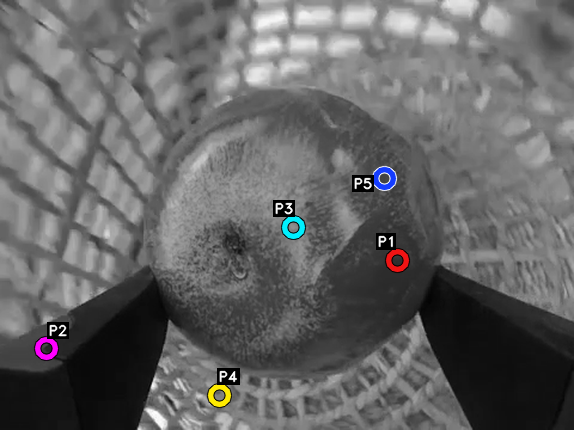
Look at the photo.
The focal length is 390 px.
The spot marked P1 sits 0.078 meters from the camera.
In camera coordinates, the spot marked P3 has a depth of 0.074 meters.
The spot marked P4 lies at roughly 0.279 meters from the camera.
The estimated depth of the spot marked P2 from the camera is 0.059 meters.
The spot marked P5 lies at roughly 0.077 meters from the camera.
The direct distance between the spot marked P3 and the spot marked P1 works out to 0.022 meters.
